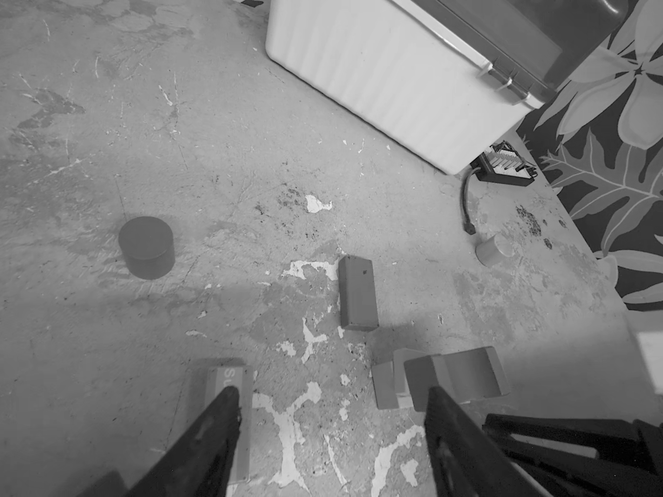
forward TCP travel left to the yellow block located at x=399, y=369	79 mm
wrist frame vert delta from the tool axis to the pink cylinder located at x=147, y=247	Up by 9 mm
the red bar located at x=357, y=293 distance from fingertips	150 mm
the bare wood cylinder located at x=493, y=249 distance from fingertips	318 mm
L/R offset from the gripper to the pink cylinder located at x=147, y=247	Left by 114 mm
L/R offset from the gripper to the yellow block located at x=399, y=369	Right by 49 mm
